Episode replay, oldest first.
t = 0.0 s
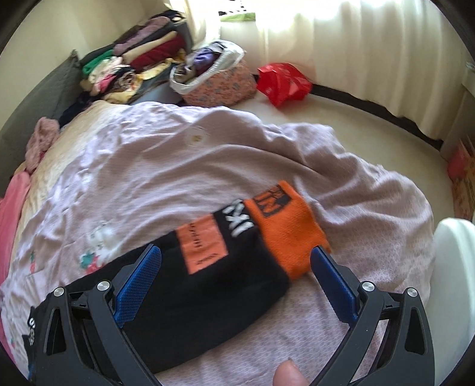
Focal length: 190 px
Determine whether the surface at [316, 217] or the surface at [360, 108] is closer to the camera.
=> the surface at [316, 217]
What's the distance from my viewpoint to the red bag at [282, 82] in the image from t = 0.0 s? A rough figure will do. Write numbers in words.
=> ninety-nine centimetres
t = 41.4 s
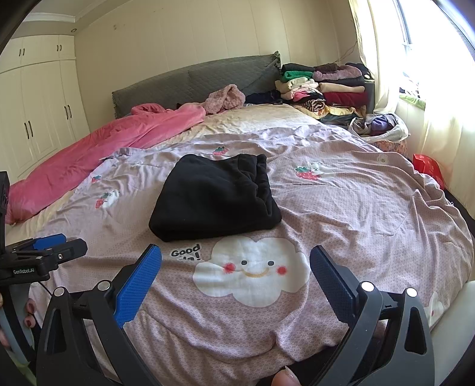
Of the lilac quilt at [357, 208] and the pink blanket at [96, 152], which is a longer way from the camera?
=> the pink blanket
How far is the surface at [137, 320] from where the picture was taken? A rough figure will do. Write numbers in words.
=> sixteen centimetres
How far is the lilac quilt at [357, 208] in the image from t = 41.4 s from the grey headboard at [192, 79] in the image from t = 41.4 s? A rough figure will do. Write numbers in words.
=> two hundred nineteen centimetres
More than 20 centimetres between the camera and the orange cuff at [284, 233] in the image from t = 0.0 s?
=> no
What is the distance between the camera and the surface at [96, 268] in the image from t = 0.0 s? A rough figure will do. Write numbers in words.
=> seventeen centimetres
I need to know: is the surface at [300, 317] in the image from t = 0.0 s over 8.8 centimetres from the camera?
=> yes
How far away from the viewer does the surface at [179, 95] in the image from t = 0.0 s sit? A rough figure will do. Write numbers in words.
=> one hundred twenty-five centimetres
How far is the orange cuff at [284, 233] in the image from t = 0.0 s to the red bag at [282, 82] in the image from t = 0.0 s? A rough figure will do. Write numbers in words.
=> one hundred fifteen centimetres
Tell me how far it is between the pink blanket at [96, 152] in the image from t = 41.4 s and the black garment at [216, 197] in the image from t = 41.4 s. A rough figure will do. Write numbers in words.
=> ninety-three centimetres
